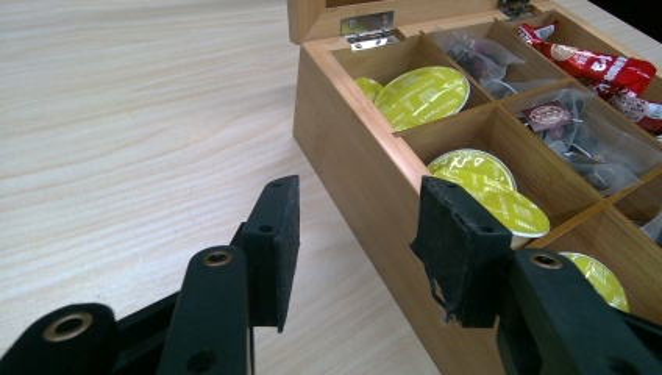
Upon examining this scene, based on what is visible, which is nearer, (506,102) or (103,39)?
(506,102)

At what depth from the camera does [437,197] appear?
0.091 m

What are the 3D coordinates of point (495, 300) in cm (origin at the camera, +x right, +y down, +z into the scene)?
(3.7, 2.5, 7.5)

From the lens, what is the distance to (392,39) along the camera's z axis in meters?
0.207

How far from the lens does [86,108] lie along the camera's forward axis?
0.770 feet

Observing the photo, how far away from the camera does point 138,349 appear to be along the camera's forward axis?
6.0 centimetres

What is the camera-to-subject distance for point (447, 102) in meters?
0.178

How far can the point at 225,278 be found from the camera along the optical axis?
0.207 ft

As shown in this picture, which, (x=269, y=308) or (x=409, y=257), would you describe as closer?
(x=269, y=308)

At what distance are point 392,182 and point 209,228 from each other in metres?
0.109

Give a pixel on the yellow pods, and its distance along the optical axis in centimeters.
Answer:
(423, 94), 18.7 centimeters

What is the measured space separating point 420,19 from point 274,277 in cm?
20.6

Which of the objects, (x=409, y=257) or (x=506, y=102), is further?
(x=506, y=102)

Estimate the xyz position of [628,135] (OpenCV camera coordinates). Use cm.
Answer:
(16.5, -2.9, 18.7)

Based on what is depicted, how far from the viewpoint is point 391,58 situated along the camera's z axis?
0.700ft

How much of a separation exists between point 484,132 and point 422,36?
0.239 ft

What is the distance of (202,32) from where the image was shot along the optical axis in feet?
1.005

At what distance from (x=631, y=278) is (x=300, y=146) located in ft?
0.629
